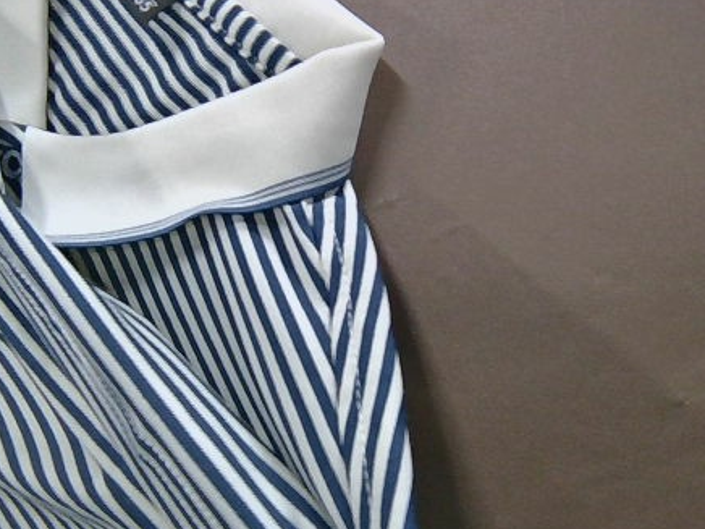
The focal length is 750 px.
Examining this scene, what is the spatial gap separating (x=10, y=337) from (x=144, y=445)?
7.3 cm

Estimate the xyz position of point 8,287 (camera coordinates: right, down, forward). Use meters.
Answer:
(-0.111, 0.007, 0.239)

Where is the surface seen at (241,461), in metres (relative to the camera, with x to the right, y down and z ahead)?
(-0.029, 0.052, 0.194)

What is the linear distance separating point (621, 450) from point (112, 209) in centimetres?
16.7

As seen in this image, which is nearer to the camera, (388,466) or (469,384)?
(388,466)

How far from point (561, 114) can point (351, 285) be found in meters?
0.074

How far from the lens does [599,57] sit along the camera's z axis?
0.205 meters

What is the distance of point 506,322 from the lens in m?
0.205

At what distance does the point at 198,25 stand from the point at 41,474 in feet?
0.492

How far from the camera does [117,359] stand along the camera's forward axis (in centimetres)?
20.5

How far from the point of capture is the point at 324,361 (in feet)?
0.670

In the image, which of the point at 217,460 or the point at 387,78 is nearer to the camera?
the point at 217,460

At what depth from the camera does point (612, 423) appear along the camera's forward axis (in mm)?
194

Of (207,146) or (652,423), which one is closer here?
(652,423)

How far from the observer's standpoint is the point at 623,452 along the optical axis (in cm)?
19.2

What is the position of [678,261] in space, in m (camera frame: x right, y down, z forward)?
(0.083, -0.001, 0.193)

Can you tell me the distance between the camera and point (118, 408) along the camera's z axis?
0.681ft

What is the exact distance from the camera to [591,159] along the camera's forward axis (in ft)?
0.665

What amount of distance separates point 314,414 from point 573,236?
0.084 m

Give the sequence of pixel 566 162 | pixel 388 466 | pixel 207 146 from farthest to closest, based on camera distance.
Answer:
pixel 207 146 > pixel 566 162 > pixel 388 466

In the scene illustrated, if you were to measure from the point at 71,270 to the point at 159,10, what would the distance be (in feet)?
0.299

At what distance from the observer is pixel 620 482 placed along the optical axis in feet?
0.628

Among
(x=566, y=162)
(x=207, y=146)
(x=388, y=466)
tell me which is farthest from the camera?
(x=207, y=146)
